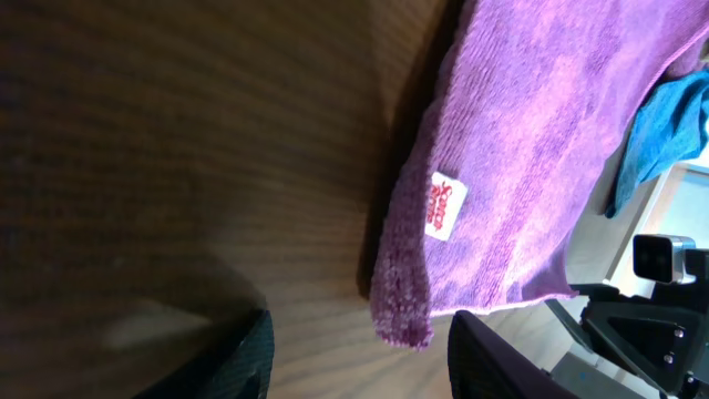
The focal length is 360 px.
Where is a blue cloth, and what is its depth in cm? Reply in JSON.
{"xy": [668, 134], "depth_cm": 45.8}
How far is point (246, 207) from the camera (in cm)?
8.2
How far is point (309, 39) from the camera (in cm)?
7.7
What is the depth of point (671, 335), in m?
0.275
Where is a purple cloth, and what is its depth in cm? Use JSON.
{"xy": [555, 64], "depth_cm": 16.3}
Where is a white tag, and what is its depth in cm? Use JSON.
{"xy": [447, 195], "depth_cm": 12.7}
